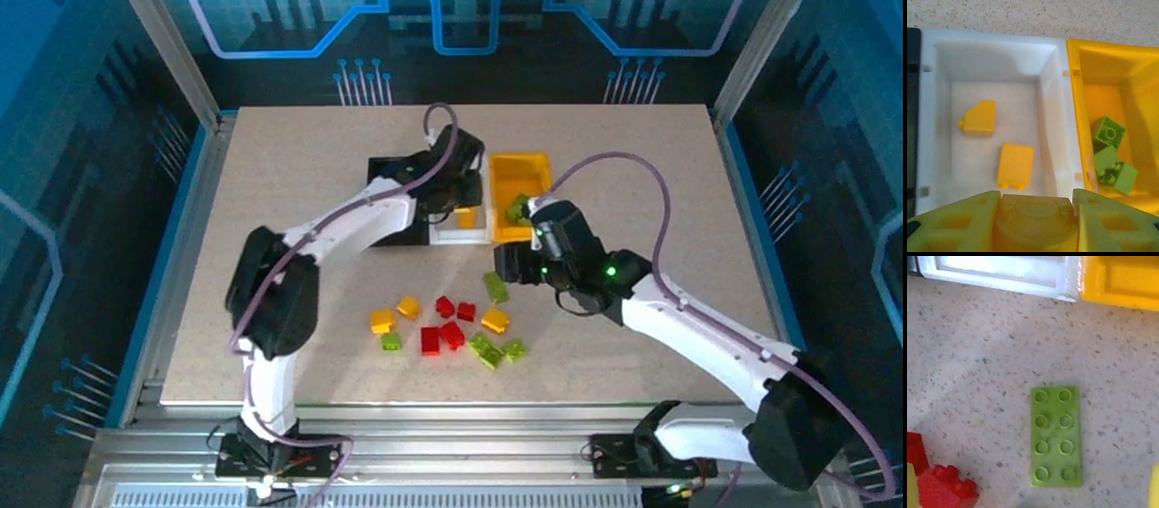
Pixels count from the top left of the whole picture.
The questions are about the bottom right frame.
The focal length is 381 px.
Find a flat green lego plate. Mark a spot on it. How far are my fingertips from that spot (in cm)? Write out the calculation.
Where the fingertips would meet: pixel (1032, 483), depth ≈ 9.3 cm
Flat green lego plate: pixel (1056, 435), depth ≈ 24.1 cm
Ahead = object depth − fingertip depth = 24.1 − 9.3 = 14.8 cm
Right of the fingertips ≈ 1.8 cm
Down from the fingertips ≈ 2.5 cm
Distance = √(ahead² + right² + down²) = √(14.8² + 1.8² + 2.5²) = 15.1 cm
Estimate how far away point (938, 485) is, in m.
0.230
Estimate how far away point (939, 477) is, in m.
0.235
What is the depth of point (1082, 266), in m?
0.230
